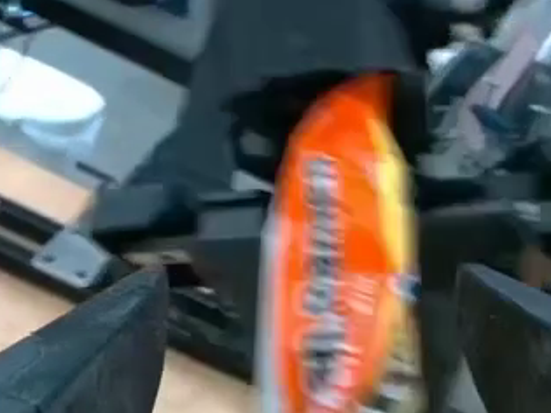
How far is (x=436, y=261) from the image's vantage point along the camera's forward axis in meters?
0.16

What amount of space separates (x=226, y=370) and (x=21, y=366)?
17.22 inches

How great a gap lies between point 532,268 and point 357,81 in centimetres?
8.6

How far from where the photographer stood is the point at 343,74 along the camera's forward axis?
0.443ft

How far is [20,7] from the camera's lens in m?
0.82

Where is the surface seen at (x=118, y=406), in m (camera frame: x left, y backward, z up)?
(0.022, -0.080, -0.028)

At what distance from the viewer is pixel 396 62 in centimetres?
13.9

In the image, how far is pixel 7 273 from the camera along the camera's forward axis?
1.558 feet

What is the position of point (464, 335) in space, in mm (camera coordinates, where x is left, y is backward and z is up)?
(-35, -106, -24)

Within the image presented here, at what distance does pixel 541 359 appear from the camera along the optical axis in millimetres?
81

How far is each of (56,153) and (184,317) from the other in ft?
2.84

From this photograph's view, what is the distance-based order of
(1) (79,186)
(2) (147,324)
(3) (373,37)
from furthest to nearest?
(1) (79,186) → (3) (373,37) → (2) (147,324)

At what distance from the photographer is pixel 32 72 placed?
4.404 feet

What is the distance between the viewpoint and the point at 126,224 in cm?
18.4

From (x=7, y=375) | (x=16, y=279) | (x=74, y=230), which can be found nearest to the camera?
(x=7, y=375)

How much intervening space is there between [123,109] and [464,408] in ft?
7.76

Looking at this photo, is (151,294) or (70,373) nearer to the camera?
(70,373)

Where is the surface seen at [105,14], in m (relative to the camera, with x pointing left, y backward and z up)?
(0.235, -0.773, 0.264)

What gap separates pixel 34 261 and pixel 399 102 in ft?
1.34

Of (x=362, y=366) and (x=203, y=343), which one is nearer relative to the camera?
(x=362, y=366)

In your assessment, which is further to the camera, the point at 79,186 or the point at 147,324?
the point at 79,186

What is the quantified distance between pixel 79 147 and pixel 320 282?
1257 millimetres

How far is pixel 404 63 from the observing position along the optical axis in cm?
14.1
